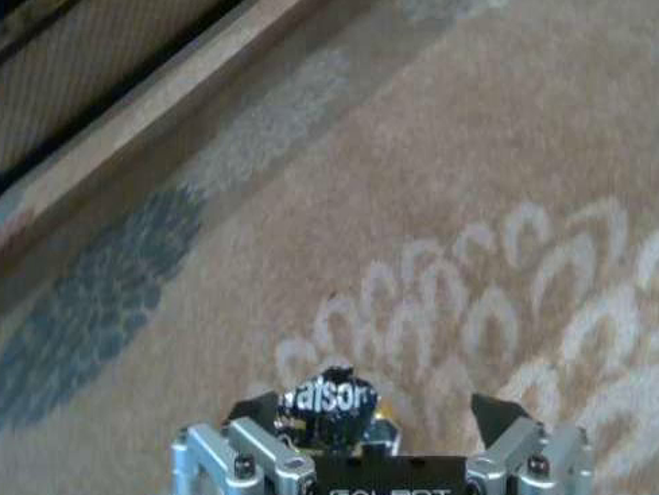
Operator: Between the spot at pixel (562, 34) and the spot at pixel (31, 159), how far is it? Use mm.
Robot: Around 1667 mm, point to point.
Operator: Can you tell if the spot at pixel (268, 339) is more than 300 mm away from the camera?
Robot: yes
Operator: Let me know the depth of the spot at pixel (240, 350). Use mm.
Robot: 408 mm from the camera.
Operator: Could you estimate how far the spot at pixel (507, 335) is from the camera? Use mm.
Robot: Depth: 278 mm.
Operator: Can you measure the spot at pixel (240, 350) to the spot at pixel (357, 153)? Use mm.
Robot: My estimate is 224 mm.
Operator: Estimate how far from the lens the spot at pixel (562, 34) is. Use mm.
Robot: The depth is 456 mm.
Operator: From the spot at pixel (535, 390), how far is the spot at pixel (507, 335)? Use mm.
Robot: The distance is about 37 mm.
